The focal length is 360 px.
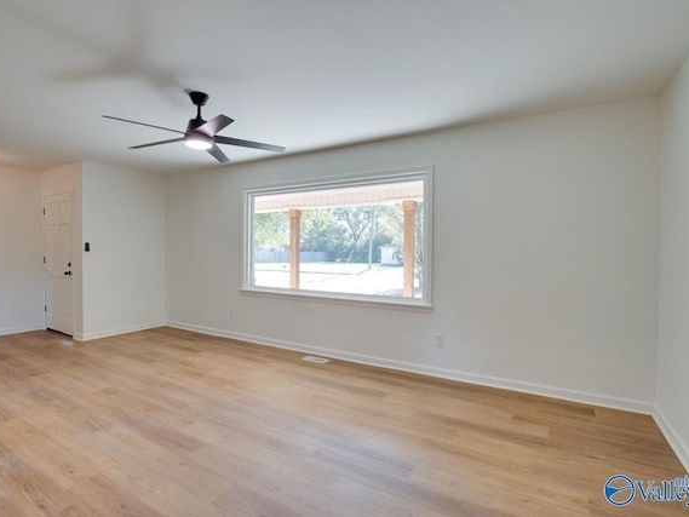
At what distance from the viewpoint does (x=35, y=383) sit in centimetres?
345

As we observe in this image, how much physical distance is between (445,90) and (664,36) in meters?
1.27

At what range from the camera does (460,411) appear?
9.90 ft

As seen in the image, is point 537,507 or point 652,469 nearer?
point 537,507

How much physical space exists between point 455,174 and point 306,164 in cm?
191

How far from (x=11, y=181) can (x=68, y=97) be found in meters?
3.76

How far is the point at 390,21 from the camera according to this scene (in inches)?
78.5

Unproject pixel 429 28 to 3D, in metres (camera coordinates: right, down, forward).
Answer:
(0.47, -1.30, 2.06)

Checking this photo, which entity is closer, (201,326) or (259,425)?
(259,425)

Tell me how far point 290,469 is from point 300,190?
3376 millimetres

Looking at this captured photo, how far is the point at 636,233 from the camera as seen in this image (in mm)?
3004

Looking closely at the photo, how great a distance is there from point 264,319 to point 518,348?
10.4 feet

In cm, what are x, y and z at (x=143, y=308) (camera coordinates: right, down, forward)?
(-328, 81, 581)

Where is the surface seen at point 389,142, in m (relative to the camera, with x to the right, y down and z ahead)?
(0.49, -1.30, 4.08)

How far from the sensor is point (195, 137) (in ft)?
9.28

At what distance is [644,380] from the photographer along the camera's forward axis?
2.99 meters

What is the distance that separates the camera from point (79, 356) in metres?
4.31

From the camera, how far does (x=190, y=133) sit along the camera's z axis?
2807 mm

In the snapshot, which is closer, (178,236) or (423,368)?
(423,368)

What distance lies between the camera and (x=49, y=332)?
18.1ft

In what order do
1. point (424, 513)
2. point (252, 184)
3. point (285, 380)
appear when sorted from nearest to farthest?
point (424, 513) → point (285, 380) → point (252, 184)

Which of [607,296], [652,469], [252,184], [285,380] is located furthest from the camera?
[252,184]

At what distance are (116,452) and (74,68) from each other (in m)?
2.61
